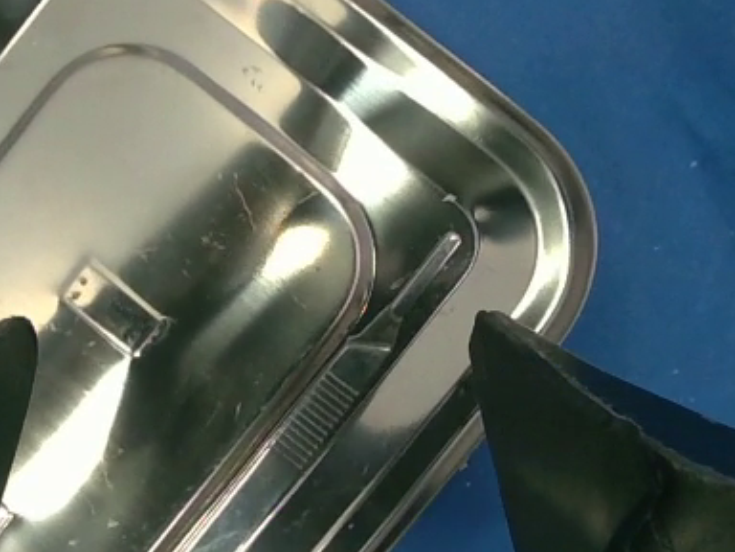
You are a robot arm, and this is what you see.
<question>hmm, the steel tray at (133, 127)... left of my hand or right?
1. right
2. left</question>
<answer>2.</answer>
<question>how far is the steel tray in front of gripper along the direction its pointing
1. 5.0 centimeters
2. 7.5 centimeters
3. 16.8 centimeters
4. 11.2 centimeters</question>
<answer>1.</answer>
